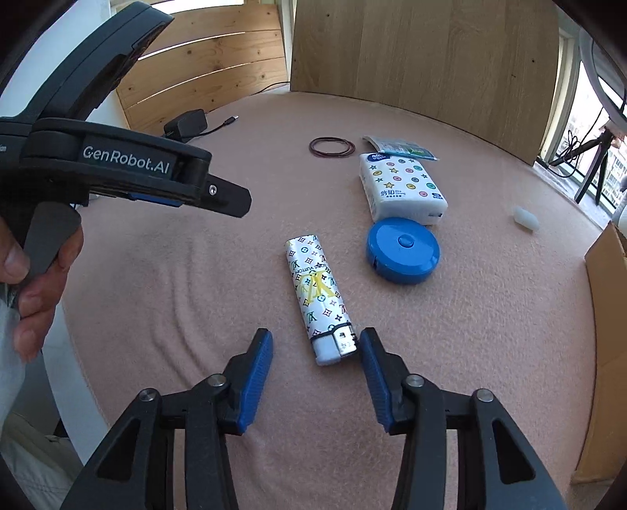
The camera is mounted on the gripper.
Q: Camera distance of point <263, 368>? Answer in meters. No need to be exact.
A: 0.10
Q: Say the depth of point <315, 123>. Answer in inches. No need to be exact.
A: 12
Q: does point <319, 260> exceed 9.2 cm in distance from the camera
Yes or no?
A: yes
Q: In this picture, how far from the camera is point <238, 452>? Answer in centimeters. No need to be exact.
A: 9
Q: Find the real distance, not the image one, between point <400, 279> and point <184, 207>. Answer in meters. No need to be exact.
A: 0.20
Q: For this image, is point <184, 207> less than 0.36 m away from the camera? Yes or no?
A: yes
